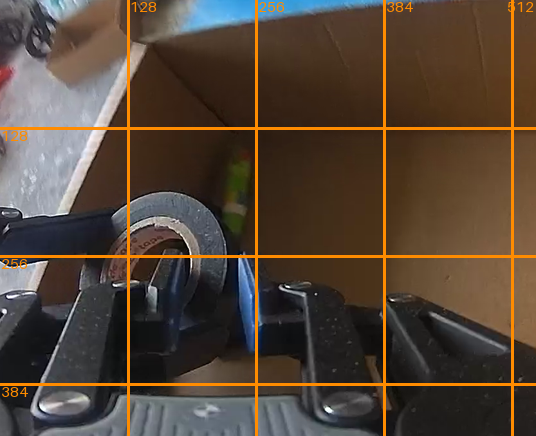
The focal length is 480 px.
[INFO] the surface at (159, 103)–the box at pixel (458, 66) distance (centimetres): 19.4
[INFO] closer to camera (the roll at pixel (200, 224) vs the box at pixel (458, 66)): roll
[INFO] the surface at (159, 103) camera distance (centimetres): 31.2
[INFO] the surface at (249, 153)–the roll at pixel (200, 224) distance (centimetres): 22.2
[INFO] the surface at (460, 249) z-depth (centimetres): 27.8
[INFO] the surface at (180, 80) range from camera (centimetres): 32.4
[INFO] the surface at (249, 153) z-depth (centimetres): 37.0
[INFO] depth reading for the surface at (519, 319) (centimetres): 24.5
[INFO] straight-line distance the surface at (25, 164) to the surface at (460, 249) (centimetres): 140.8
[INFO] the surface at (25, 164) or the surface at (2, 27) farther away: surface at (2, 27)
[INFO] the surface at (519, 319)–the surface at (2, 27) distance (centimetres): 202.0
